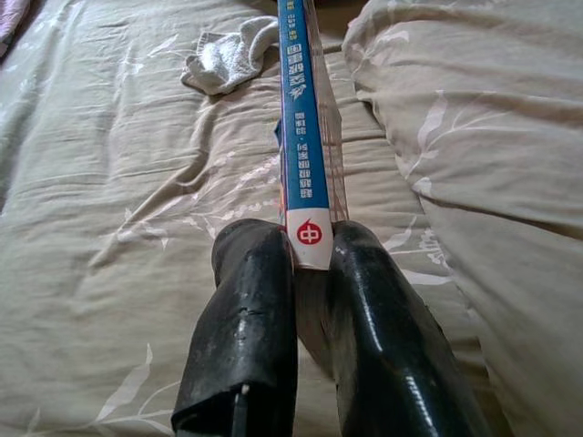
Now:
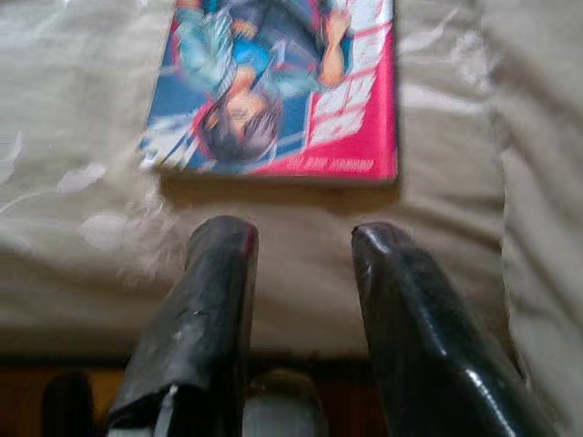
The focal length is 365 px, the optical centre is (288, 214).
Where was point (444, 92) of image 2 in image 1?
[422, 272]
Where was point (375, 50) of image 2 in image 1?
hidden
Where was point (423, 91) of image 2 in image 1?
[409, 273]
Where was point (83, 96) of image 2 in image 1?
[185, 309]
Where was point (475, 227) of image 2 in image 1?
[467, 361]
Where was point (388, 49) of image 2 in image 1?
hidden
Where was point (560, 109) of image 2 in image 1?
[488, 288]
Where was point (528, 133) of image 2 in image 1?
[477, 300]
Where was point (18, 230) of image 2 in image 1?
[154, 418]
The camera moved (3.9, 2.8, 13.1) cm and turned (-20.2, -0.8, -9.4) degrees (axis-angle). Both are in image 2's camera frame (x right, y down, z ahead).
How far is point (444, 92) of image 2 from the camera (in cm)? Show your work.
Match in image 1: (422, 272)
Lens distortion: small
Corrected for the turn = (422, 272) rotated by (20.2, 0.8, 9.4) degrees = (427, 164)
Parallax in y = 164 - 92 = 72 px
Pixels from centre = 164 - 214 = -50 px
Depth = (focal length · move down - pixels from centre · move ahead) / parallax = (365 · 2.8 - (-50) · 13.1) / 72 = (1022 - (-655)) / 72 = 1677 / 72 = 23.3 cm
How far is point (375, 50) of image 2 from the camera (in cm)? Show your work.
Match in image 1: hidden, so can't triangulate
Estimated depth ≈ 23.5 cm
